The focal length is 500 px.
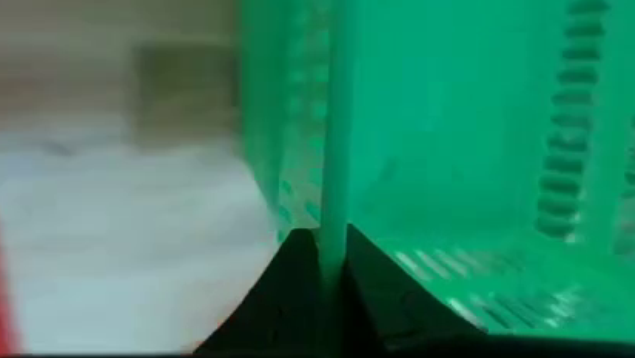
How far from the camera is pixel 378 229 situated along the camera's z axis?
0.188m

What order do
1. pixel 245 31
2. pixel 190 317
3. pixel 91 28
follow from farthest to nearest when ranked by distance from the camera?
1. pixel 245 31
2. pixel 91 28
3. pixel 190 317

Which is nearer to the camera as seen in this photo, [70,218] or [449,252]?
[70,218]

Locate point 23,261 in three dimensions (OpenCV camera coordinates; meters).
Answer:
(-0.097, 0.027, 0.154)

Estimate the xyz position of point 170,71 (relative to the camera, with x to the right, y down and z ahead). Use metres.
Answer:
(-0.052, -0.038, 0.172)

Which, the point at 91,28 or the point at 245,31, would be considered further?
the point at 245,31

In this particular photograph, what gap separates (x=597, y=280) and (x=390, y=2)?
0.399 feet

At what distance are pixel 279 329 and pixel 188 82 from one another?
13.2 cm

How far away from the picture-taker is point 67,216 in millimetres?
161

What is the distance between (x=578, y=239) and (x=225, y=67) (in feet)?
0.484

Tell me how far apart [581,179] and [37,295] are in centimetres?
20.2

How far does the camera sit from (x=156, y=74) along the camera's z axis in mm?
168

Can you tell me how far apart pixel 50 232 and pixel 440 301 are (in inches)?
5.34

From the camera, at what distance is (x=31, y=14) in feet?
0.443

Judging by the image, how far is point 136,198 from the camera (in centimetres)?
17.7

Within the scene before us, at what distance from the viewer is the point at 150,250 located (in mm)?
188

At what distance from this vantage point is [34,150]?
0.147 m

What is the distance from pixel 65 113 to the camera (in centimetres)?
15.0

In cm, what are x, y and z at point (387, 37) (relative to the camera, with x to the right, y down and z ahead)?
(2.4, -5.0, 18.1)

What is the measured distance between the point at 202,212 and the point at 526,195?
0.130 m

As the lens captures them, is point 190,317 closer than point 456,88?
Yes

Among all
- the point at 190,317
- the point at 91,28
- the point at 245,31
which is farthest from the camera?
the point at 245,31

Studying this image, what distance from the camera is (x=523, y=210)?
211mm
